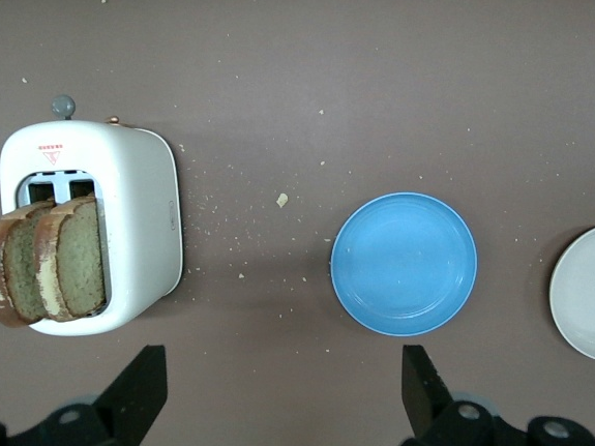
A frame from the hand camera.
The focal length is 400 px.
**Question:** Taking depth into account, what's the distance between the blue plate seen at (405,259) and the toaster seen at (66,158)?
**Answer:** around 16.7 in

